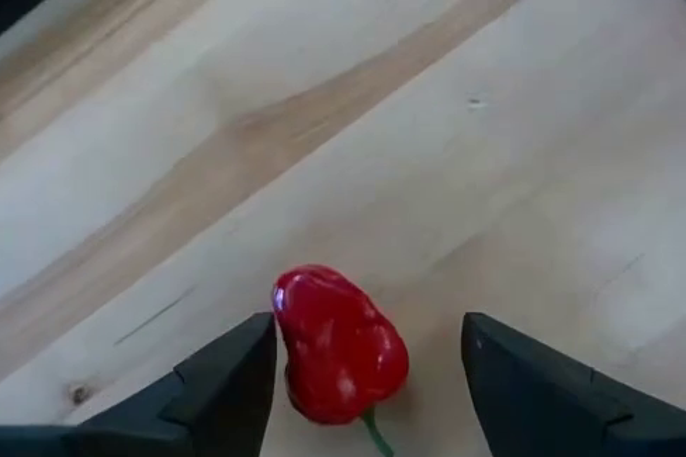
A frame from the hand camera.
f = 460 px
Euclidean distance to the small red berry from fingertips ... 1.7 cm
